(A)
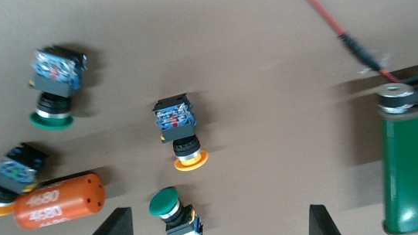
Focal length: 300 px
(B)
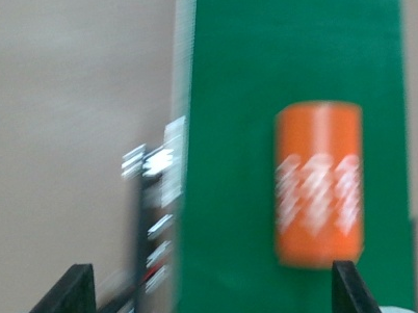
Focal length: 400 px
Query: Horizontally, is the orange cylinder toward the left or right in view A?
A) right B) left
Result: B
